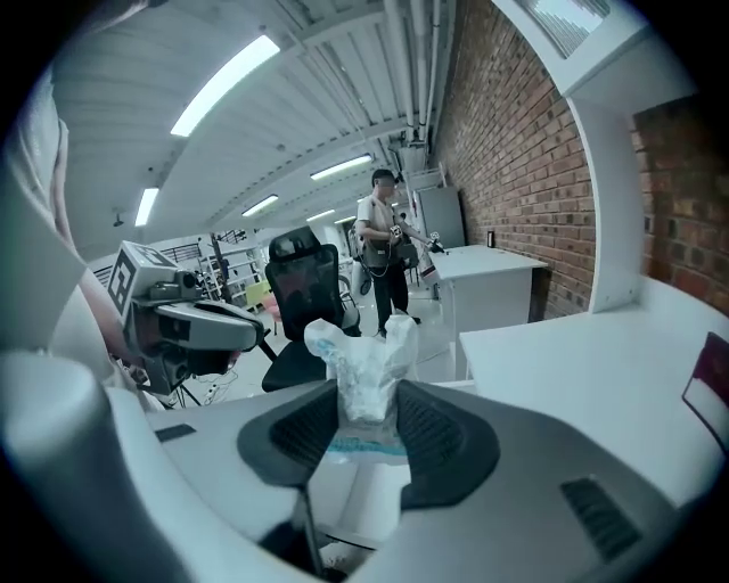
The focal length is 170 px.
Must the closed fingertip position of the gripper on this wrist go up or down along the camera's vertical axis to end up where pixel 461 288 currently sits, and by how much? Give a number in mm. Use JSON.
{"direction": "up", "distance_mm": 89}

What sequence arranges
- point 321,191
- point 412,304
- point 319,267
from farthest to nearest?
point 321,191, point 412,304, point 319,267

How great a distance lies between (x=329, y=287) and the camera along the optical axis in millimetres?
1083

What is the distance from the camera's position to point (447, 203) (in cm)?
195.1

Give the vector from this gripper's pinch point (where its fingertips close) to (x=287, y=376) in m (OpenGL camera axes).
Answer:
(-0.402, -0.366, -0.688)

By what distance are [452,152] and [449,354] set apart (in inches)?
94.75

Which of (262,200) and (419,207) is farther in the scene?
(262,200)

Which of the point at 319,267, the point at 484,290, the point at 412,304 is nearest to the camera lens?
the point at 484,290

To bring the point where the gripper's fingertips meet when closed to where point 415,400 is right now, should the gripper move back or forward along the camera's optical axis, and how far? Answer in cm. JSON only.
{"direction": "back", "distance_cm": 2.7}

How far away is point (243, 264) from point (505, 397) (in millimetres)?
5709

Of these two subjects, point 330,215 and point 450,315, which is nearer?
point 450,315

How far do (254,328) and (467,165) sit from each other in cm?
225.2

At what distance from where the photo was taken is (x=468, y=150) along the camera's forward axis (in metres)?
1.27

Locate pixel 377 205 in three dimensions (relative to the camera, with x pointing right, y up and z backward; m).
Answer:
(0.101, 0.832, -1.479)

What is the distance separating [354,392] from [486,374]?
10.32 inches

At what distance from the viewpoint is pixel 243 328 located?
0.442ft

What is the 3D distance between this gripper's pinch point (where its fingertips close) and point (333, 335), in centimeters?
3.1

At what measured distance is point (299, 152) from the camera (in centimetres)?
241.6

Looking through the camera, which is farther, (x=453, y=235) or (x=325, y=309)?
(x=453, y=235)

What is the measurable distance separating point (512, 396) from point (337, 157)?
4.05 metres

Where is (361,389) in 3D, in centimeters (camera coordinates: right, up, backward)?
(-0.3, -5.5, -9.2)

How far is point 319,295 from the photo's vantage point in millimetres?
1089

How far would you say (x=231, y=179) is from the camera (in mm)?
2391

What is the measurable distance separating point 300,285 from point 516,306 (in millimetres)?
1320

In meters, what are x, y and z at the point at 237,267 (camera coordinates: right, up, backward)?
(-3.726, 0.819, -4.241)

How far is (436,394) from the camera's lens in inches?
2.96

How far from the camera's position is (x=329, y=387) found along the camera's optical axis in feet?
0.29
